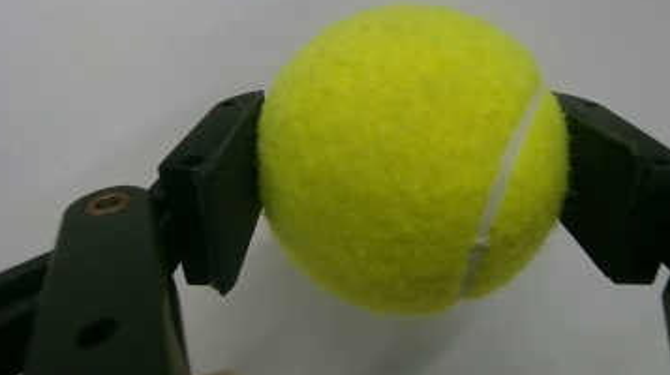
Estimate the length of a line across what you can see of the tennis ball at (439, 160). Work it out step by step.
Physical size ≈ 6.6 cm
Opposite edges: (259, 160), (567, 160)
Apparent size = 567 - 259 = 308 px
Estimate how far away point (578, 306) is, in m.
0.145
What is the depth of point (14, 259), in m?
0.132
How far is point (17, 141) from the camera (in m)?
0.147
